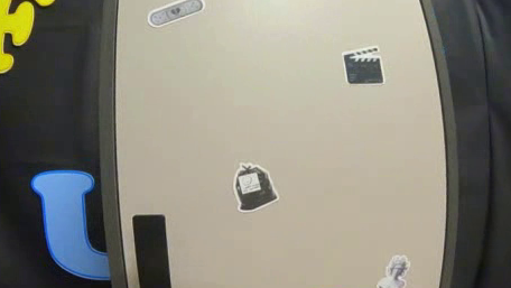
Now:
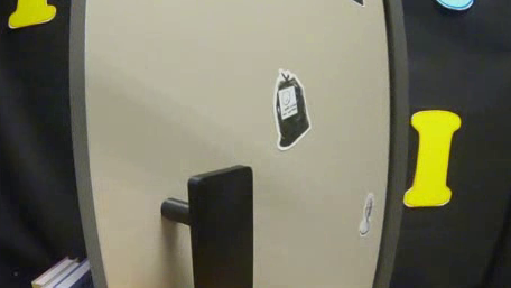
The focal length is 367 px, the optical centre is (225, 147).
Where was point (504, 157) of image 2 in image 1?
[473, 201]
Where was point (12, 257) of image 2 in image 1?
out of view
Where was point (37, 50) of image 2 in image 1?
out of view
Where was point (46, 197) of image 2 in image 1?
[2, 272]
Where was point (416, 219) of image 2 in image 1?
hidden
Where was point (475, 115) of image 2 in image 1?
hidden
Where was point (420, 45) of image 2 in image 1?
hidden
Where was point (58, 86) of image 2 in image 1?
[13, 147]
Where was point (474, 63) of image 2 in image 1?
hidden
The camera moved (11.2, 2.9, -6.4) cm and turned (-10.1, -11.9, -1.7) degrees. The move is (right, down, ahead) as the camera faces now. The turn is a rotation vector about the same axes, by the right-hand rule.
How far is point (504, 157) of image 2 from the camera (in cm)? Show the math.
Match in image 1: (473, 201)
Lens distortion: too large to triangulate
Depth ≈ 78.0 cm
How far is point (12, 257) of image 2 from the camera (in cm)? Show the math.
Match in image 1: out of view, so can't triangulate
Depth ≈ 92.1 cm
